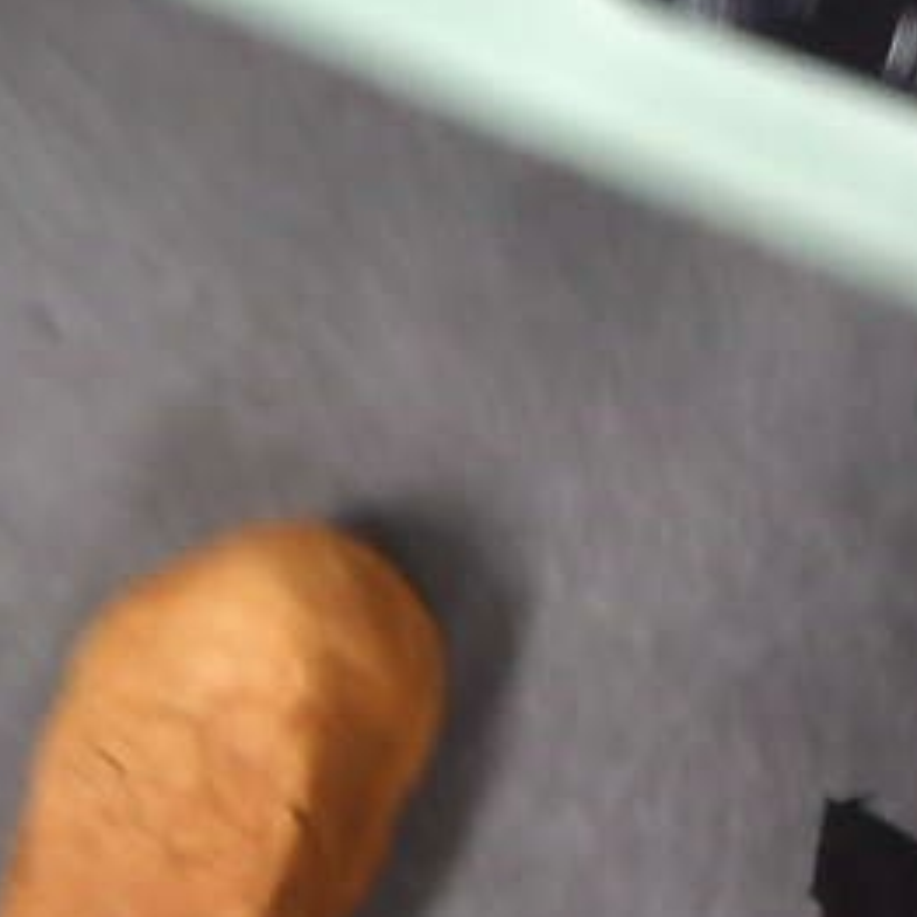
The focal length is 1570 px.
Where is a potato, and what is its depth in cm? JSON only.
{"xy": [236, 736], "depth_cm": 23.1}
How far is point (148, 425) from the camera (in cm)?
28.9
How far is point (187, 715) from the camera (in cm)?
23.4
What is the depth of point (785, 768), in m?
0.242
